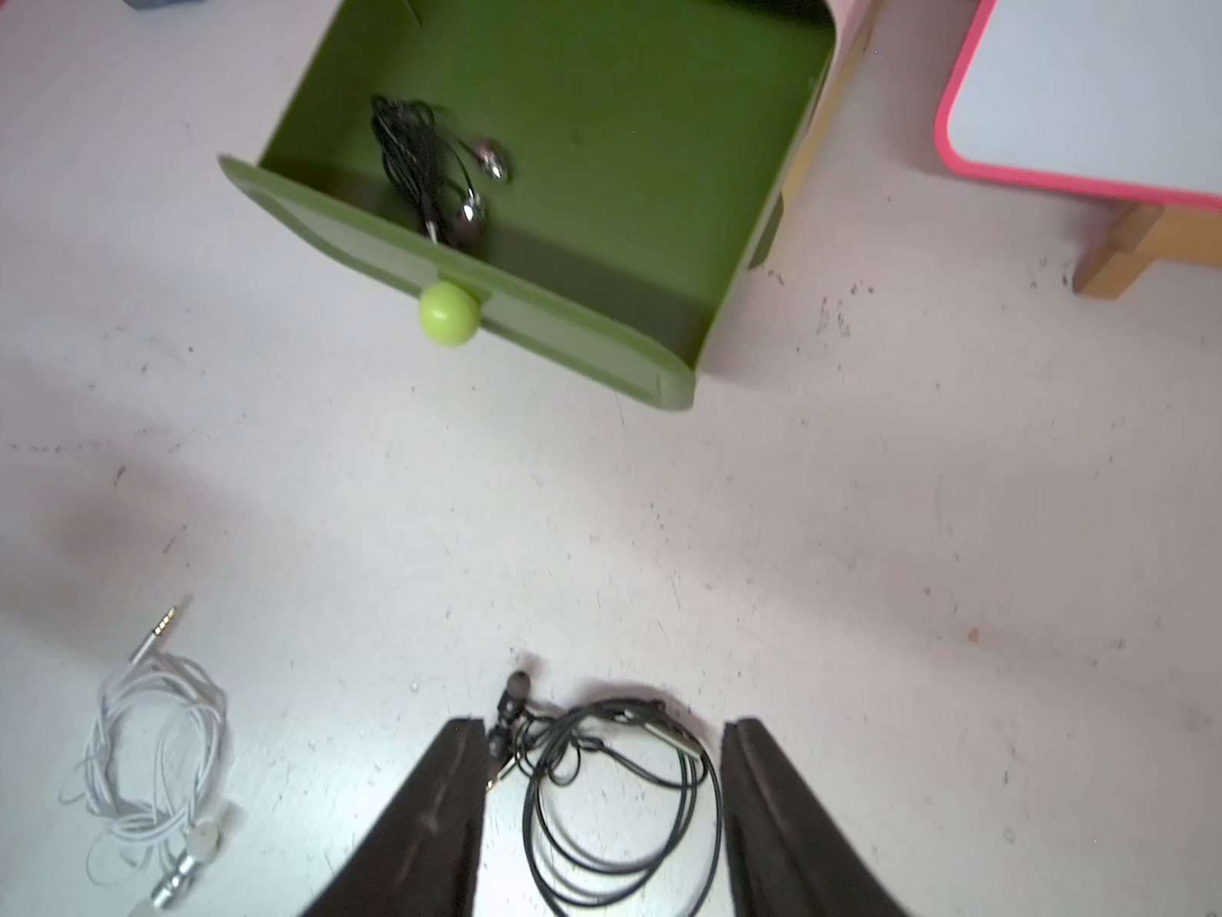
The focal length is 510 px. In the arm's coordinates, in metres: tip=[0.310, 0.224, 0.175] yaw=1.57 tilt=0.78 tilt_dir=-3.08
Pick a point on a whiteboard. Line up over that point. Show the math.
Whiteboard: at (1205, 103)
Spot straight below the gripper: (635, 679)
Offset right in the picture ≈ 0.248 m
Offset up in the picture ≈ 0.222 m
Picture right, in the arm's axes = (cos(yaw), sin(yaw)) = (cos(1.57), sin(1.57)) = (0.001, 1.000)
Picture up, in the arm's axes = (-sin(yaw), cos(yaw)) = (-1.000, 0.001)
Move = offset right * picture right + offset up * picture up = 0.248 * (0.001, 1.000) + 0.222 * (-1.000, 0.001) = (-0.222, 0.248) m
Target = tip + move = (0.310, 0.224) + (-0.222, 0.248) = (0.088, 0.472) m
Length of the move = sqrt((-0.222)^2 + 0.248^2) = 0.333 m
Lined up already (within 0.02 m)? 0.333 >= 0.02, so no
